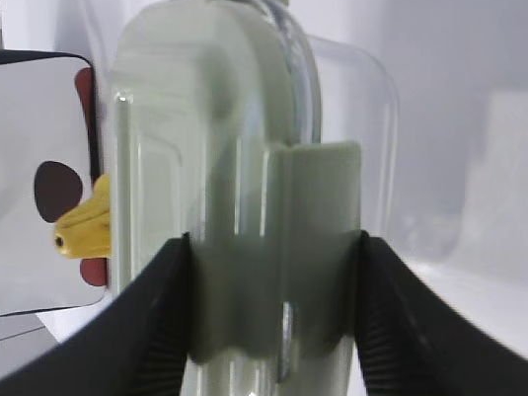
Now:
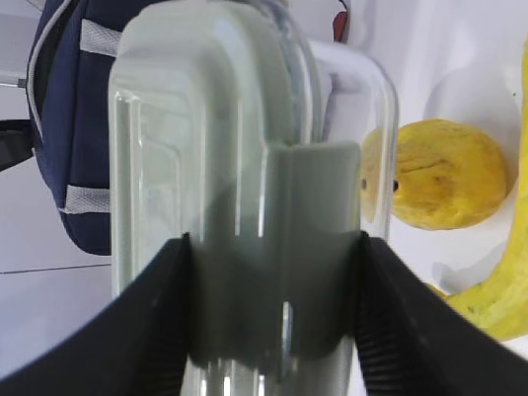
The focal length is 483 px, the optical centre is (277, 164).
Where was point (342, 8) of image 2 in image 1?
[85, 65]
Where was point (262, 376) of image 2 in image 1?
moved
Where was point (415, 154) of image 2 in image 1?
[90, 206]
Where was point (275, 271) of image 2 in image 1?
moved
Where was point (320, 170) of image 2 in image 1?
moved
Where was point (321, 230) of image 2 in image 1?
moved
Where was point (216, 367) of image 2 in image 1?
moved
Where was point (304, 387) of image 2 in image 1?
moved
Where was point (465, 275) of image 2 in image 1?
hidden
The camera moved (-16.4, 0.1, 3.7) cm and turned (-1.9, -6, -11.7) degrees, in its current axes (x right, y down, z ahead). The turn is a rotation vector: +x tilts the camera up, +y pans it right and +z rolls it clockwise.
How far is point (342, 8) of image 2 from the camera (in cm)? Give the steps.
Same point in image 1: (85, 65)
Lens distortion: small
With the camera's turn undone = (85, 65) rotated by (1.9, 6, 11.7) degrees = (164, 21)
Shift in x = 164 - 342 = -178 px
Pixels from centre = 164 - 277 = -113 px
Depth = (focal length × move right - pixels from centre × move ahead) / shift = (483 × (-16.4) - (-113) × 3.7) / (-178) = (-7921.2 - (-418.1)) / (-178) = -7503.1 / (-178) = 42.2 cm
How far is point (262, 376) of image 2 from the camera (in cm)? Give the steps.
Same point in image 1: it moved, so can't triangulate
Depth ≈ 10.3 cm
